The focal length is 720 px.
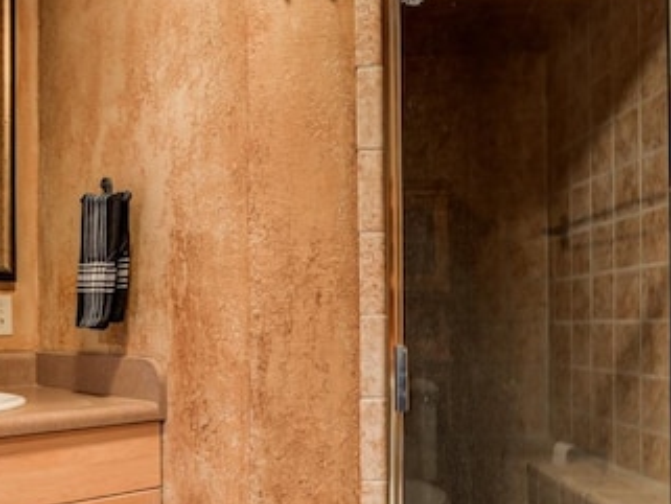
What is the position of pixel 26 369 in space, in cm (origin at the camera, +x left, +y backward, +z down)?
(87, -189, 33)

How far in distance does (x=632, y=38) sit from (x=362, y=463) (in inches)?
48.0

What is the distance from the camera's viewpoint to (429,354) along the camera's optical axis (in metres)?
1.74

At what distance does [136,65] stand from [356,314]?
77 cm

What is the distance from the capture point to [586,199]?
6.67 ft

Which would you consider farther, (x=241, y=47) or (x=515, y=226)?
(x=515, y=226)

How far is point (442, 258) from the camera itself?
1.78m

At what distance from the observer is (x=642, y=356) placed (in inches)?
77.7

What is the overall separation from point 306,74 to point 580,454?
3.95 feet

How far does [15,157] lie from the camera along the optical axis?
1927 mm

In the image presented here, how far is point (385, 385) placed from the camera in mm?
1561

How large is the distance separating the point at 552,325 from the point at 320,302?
753 millimetres

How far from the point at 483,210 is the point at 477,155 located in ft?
0.44

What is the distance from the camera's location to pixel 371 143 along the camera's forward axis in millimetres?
1580

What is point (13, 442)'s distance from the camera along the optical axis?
4.21 ft

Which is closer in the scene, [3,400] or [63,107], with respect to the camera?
[3,400]

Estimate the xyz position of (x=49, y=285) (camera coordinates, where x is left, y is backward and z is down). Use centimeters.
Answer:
(80, -191, 9)

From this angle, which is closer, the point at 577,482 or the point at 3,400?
the point at 3,400

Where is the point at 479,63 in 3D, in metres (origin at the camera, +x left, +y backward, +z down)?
(-0.33, -1.88, -0.45)

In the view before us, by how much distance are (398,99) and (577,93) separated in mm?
596

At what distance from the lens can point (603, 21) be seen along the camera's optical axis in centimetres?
196
